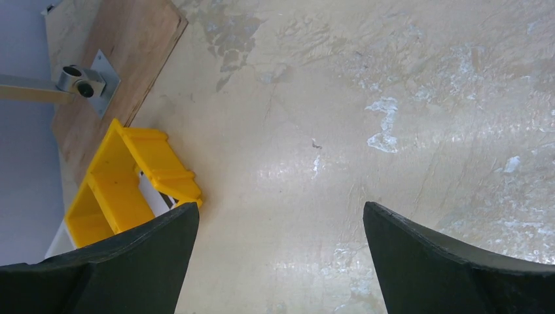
### Please say whether the yellow bin @ <108, 210> lies to the right of the robot's hand.
nope

### Along the approach direction, how far is the yellow bin @ <108, 210> past the fingertips? Reply in plain English.
Still 6.3 inches.

